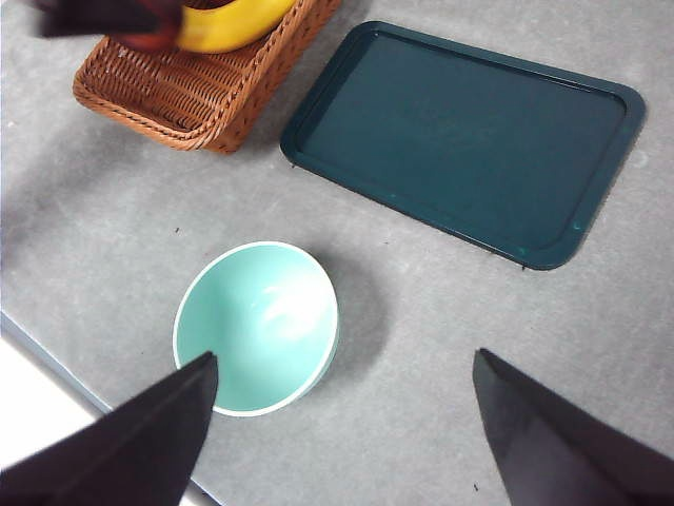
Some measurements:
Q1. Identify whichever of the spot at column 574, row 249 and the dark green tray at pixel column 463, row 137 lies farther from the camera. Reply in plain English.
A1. That's the dark green tray at pixel column 463, row 137.

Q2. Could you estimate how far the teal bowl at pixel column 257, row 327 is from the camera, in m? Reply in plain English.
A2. 0.379 meters, roughly.

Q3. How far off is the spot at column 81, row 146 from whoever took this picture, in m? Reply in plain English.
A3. Close to 0.512 meters.

